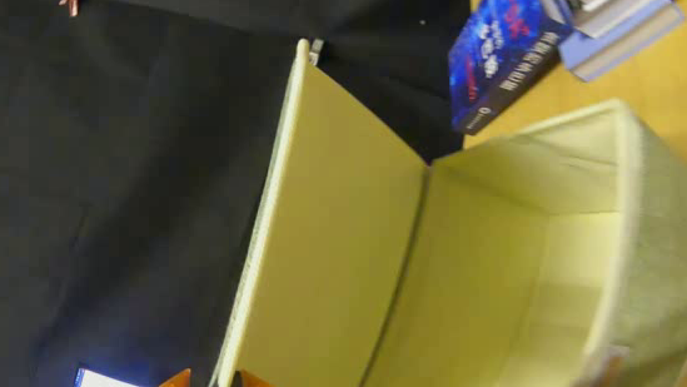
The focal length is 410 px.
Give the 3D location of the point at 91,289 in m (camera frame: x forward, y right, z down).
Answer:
(0.880, -0.629, 0.291)

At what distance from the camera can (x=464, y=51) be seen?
0.607m

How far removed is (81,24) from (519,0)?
1291mm

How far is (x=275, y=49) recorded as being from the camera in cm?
110.6

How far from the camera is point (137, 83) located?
3.378ft

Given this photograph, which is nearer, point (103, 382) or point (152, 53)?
point (103, 382)

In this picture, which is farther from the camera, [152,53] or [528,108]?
[152,53]

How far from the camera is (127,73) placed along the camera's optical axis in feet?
3.384

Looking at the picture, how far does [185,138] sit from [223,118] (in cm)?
11.9

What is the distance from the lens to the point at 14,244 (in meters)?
0.853

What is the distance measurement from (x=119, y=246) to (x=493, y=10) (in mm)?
1007

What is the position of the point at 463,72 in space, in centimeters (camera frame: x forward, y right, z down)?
(60.6, 20.0, -21.2)

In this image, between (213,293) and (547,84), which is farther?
(213,293)

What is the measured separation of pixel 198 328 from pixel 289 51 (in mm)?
901

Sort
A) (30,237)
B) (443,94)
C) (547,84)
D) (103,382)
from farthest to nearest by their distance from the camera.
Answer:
1. (443,94)
2. (30,237)
3. (103,382)
4. (547,84)

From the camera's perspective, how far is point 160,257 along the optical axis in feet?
3.100

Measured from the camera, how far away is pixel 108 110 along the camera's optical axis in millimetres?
999

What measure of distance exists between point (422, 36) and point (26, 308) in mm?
1363

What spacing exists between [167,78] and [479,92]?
0.876 meters

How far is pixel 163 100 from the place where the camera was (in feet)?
3.370

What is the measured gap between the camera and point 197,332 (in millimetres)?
930

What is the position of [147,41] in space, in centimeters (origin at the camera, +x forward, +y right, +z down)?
(106.4, -56.2, -54.1)

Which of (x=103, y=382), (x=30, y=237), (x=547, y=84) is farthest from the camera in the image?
(x=30, y=237)
